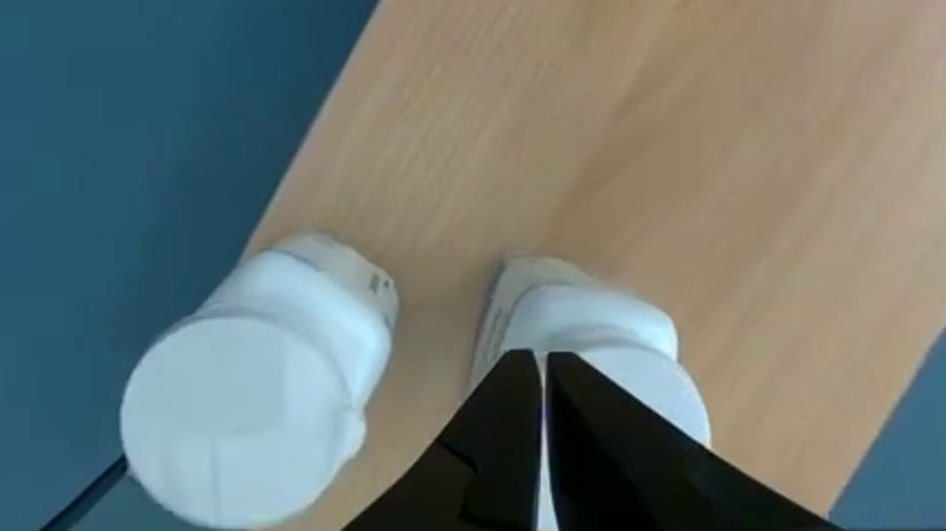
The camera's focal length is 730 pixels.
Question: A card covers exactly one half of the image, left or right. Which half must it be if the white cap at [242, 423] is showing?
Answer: right

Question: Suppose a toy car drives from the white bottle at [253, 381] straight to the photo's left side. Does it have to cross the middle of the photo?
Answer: no

